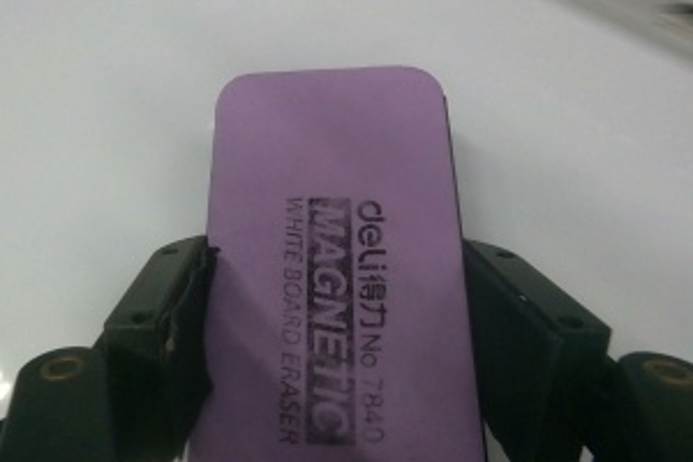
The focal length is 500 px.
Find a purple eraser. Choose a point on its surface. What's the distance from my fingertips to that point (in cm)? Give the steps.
Where the fingertips would meet: pixel (320, 280), depth ≈ 11.2 cm
Purple eraser: pixel (338, 440), depth ≈ 7.9 cm
Ahead = object depth - fingertip depth = 7.9 - 11.2 = -3.3 cm
Right of the fingertips ≈ 0.0 cm
Down from the fingertips ≈ 2.3 cm
Total distance = sqrt(ahead^2 + right^2 + down^2) = sqrt((-3.3)^2 + 0.0^2 + 2.3^2) = 4.0 cm
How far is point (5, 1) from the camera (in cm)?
16.8
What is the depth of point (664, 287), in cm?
11.8
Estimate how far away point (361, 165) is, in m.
0.092
